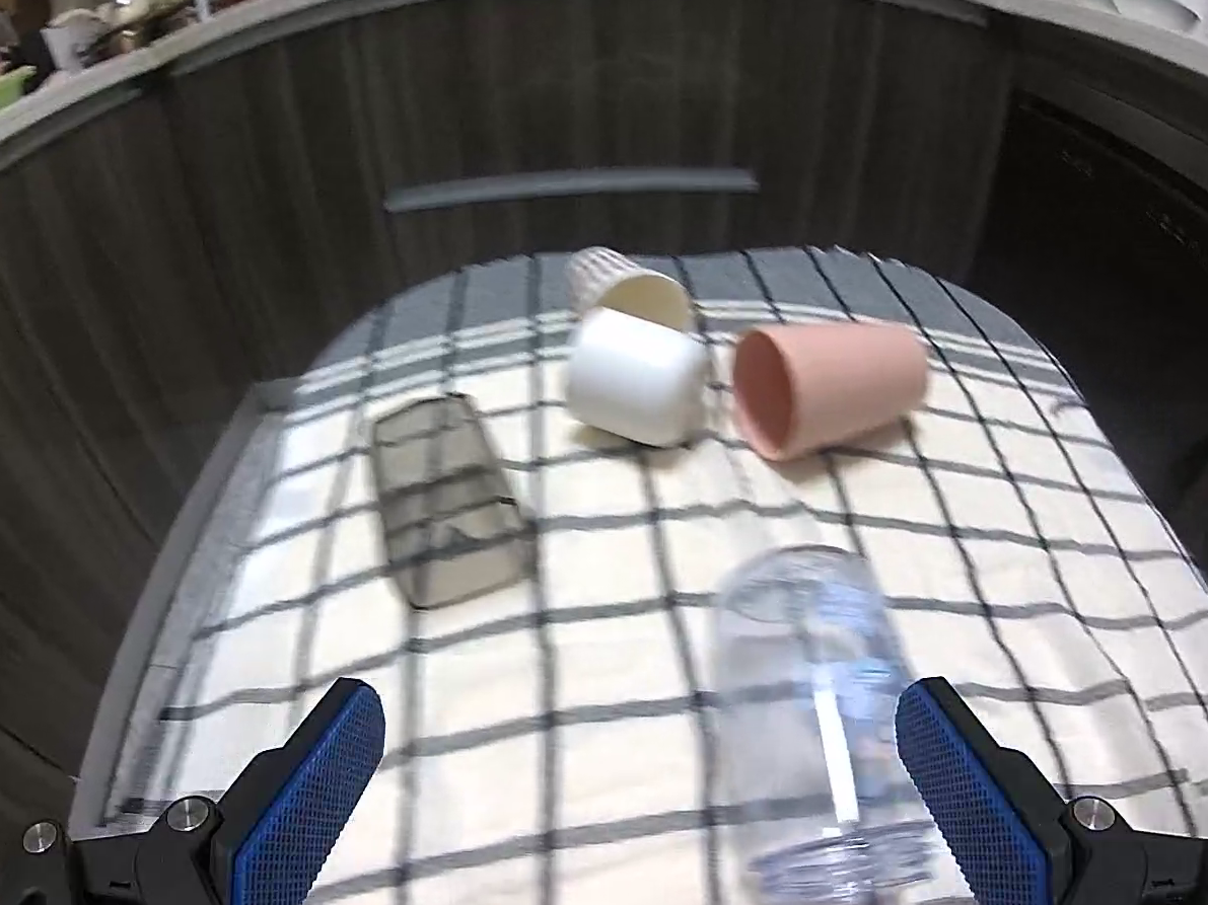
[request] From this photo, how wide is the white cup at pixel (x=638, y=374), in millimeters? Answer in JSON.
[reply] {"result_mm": 73}
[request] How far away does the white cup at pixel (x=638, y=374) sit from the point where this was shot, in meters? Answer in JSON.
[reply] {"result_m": 0.310}
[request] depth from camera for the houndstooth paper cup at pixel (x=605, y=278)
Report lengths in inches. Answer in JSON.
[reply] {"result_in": 14.2}
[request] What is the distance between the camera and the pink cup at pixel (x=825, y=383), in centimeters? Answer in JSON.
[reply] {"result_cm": 29.8}
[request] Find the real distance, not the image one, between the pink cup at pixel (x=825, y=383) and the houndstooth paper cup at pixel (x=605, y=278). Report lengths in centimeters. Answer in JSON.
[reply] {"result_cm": 15.1}
